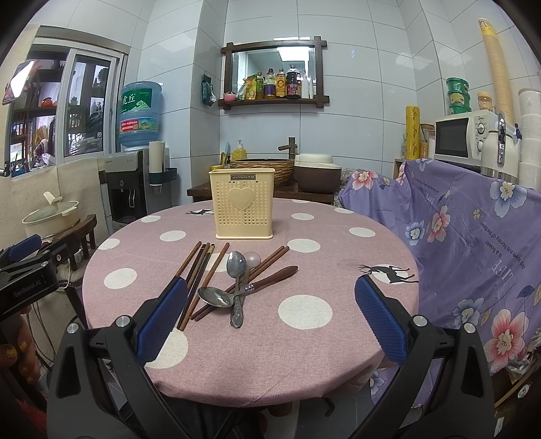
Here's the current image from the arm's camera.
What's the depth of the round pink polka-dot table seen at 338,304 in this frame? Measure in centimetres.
The depth is 26.4 centimetres.

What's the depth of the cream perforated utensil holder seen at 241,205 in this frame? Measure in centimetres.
The depth is 45.1 centimetres.

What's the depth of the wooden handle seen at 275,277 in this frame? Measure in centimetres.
The depth is 31.8 centimetres.

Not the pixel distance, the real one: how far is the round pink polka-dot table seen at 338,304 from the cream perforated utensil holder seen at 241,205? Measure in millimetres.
My estimate is 287 millimetres.

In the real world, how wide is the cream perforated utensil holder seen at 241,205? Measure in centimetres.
It measures about 13.1 centimetres.

